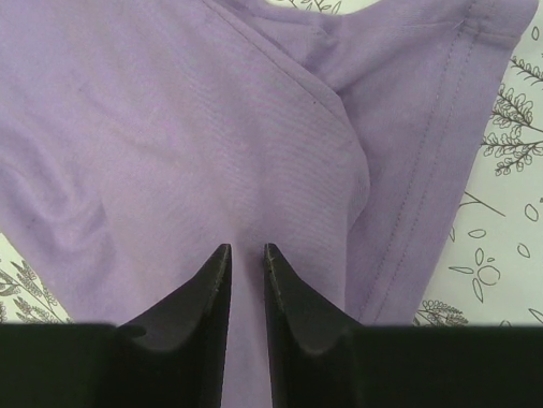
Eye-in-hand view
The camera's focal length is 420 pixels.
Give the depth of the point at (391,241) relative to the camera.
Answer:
Approximately 17.8 centimeters.
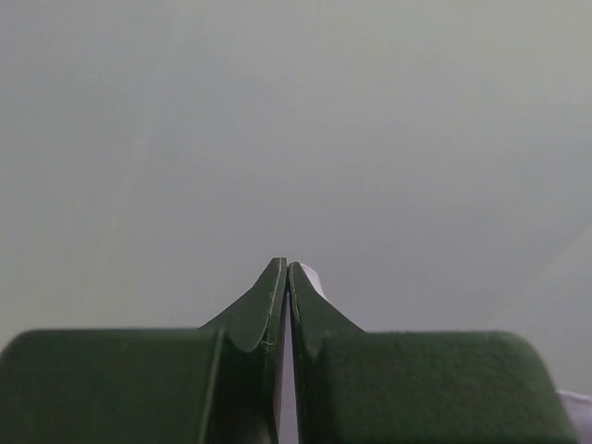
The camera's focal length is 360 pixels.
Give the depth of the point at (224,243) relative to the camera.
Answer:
Approximately 51.7 centimeters.
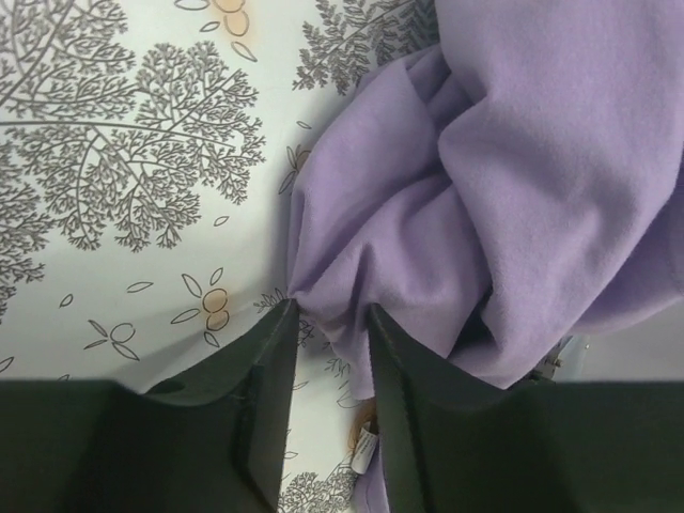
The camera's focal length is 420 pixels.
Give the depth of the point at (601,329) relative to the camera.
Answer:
Approximately 17.3 centimeters.
